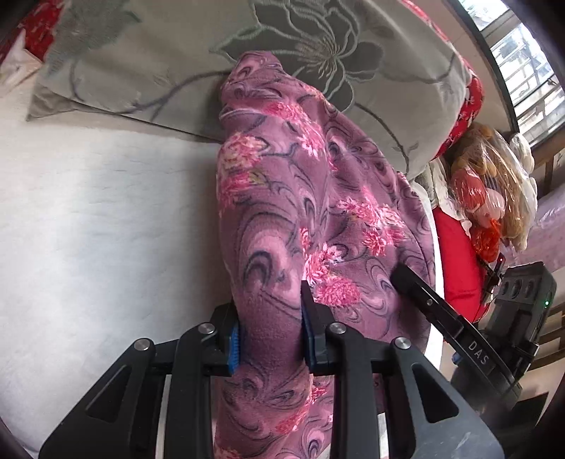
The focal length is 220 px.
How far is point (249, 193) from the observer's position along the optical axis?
10.3 cm

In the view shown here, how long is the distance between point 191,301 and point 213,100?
7.49 inches

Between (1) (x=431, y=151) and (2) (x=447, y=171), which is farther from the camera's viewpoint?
(2) (x=447, y=171)

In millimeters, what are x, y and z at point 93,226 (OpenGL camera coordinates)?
(-130, 4, -115)

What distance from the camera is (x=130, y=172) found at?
0.14m

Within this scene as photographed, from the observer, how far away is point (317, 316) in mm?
87

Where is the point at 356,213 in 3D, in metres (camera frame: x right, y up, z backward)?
(0.064, 0.014, -0.160)

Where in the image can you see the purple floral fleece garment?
[300,198]

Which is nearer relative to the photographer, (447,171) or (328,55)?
(328,55)

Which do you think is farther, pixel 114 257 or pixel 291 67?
pixel 291 67

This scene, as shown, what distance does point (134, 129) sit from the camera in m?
0.15

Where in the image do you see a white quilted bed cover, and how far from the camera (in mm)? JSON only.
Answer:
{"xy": [88, 219], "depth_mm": 114}

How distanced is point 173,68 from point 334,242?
0.23 m

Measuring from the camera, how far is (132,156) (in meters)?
0.14

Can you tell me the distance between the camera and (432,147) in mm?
263

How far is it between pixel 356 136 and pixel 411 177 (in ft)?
0.70

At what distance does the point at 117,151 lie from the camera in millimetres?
136

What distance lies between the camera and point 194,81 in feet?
0.56

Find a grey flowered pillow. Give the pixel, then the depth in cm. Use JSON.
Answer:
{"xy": [170, 60], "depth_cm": 15.2}
